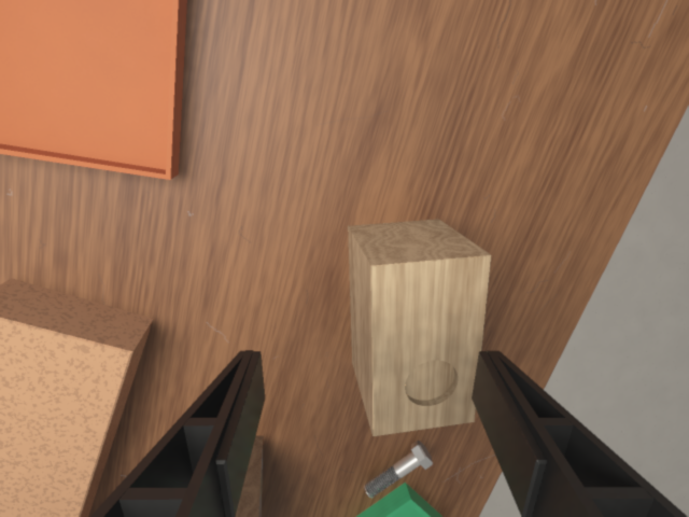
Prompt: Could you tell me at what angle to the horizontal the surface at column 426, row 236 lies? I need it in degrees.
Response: 90 degrees

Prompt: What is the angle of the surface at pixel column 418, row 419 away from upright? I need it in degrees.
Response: 90 degrees

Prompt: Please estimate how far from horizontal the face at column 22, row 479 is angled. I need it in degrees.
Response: 0 degrees

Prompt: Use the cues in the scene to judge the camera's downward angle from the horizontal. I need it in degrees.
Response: 68 degrees

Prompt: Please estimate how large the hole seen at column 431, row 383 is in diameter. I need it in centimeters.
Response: 3 cm

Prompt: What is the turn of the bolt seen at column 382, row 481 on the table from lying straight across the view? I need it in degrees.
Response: 37 degrees

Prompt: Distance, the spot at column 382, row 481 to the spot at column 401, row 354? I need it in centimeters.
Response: 15 cm

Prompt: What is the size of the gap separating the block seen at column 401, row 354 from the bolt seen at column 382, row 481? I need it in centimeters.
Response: 7 cm

